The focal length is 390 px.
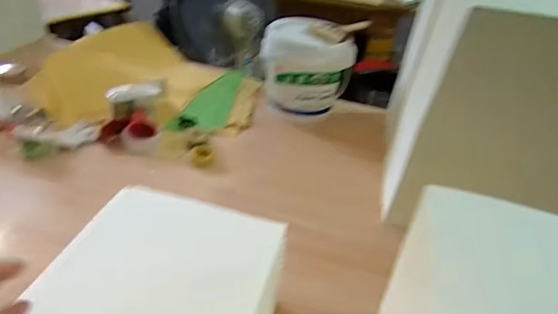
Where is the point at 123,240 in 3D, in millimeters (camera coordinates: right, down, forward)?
(-209, 112, 530)

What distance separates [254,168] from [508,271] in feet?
2.40

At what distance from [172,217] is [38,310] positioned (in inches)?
7.49

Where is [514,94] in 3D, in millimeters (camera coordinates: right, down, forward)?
(514, -137, 861)

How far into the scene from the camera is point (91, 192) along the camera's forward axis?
0.96 metres

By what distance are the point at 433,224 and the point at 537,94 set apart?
510 mm

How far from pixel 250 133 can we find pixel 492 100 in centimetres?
62.9

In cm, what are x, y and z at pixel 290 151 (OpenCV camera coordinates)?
(3.3, -1.5, 117.5)

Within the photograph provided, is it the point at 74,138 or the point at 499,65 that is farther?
the point at 74,138

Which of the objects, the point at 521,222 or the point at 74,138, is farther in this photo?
the point at 74,138

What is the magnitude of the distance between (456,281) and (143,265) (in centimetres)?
41.9

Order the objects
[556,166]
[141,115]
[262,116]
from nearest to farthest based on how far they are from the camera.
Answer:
1. [556,166]
2. [141,115]
3. [262,116]

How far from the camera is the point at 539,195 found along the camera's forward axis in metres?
0.89

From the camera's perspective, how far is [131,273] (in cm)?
51.5

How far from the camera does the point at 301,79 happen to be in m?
1.12

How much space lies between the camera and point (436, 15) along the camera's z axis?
893 millimetres

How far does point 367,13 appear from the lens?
2.44 metres

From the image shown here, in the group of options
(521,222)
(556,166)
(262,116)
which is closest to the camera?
(521,222)

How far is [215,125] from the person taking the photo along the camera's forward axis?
1.19m

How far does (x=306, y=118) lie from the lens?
4.073 ft

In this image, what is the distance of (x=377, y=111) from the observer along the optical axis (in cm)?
124.0

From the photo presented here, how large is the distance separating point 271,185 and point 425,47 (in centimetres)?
54.2

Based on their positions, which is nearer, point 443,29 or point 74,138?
point 443,29
